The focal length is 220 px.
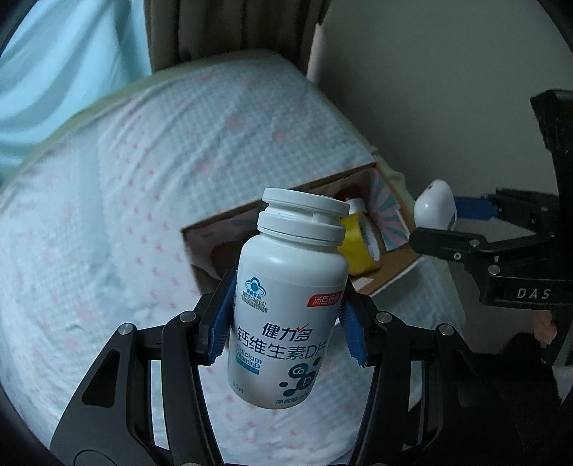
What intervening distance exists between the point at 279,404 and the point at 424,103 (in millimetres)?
569

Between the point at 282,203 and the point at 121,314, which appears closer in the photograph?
the point at 282,203

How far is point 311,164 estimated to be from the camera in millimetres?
414

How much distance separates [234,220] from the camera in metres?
0.27

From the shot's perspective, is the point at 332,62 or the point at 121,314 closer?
the point at 121,314

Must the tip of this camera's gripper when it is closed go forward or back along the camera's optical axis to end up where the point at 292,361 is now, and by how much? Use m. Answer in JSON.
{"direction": "back", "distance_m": 0.050}

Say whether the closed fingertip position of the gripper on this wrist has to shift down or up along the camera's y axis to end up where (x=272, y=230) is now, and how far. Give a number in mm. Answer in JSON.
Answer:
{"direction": "up", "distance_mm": 33}

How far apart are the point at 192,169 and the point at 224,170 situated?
6.2 cm

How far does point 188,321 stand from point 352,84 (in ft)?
2.17

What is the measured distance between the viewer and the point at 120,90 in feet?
1.34

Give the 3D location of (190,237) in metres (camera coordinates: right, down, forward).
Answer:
(-0.113, 0.013, 0.245)

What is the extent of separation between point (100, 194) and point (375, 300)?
1.849ft

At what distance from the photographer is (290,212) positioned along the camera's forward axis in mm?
85

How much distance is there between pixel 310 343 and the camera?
0.08 m

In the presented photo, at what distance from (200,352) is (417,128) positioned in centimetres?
57.8

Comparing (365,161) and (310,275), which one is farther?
(365,161)

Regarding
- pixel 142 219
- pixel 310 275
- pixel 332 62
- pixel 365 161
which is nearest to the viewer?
pixel 310 275

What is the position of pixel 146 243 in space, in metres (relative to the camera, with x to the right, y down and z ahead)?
(-0.231, 0.029, 0.311)

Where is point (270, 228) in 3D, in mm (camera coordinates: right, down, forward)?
(-6, 1, 85)

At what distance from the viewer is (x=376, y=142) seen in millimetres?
560

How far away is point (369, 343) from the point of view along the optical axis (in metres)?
0.07

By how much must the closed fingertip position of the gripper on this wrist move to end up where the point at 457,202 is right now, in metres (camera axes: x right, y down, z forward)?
(0.137, -0.054, 0.002)

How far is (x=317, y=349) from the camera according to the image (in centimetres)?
8.5

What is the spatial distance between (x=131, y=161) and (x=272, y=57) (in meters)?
0.53

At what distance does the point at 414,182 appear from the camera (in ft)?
1.68

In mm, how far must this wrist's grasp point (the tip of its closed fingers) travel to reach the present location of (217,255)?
214

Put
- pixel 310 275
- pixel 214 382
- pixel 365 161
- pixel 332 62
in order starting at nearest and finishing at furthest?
1. pixel 310 275
2. pixel 214 382
3. pixel 365 161
4. pixel 332 62
